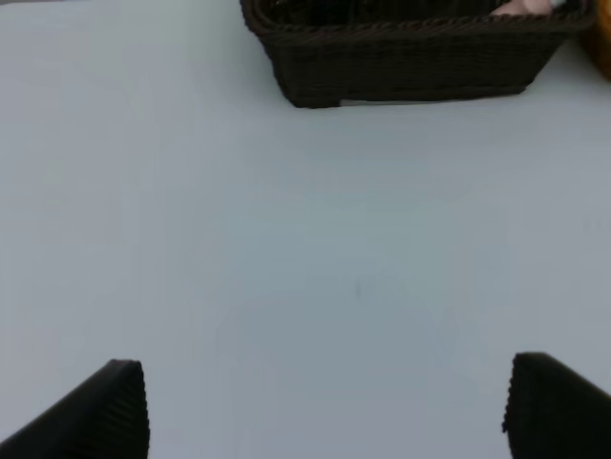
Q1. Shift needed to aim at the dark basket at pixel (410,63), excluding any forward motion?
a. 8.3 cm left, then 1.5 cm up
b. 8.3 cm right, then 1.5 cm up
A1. b.

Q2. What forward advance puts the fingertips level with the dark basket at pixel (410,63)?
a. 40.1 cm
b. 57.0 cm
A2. a.

